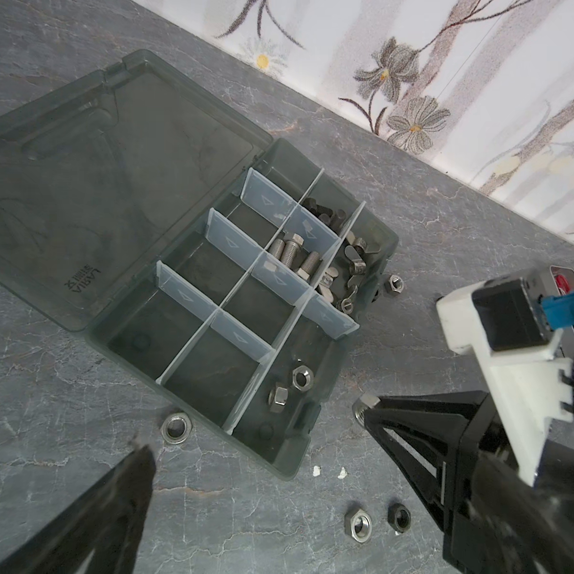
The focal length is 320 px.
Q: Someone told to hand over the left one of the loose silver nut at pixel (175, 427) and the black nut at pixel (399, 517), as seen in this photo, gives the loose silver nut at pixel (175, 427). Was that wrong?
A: No.
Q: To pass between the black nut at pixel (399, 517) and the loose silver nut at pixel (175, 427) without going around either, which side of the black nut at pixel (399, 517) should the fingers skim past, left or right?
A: Left.
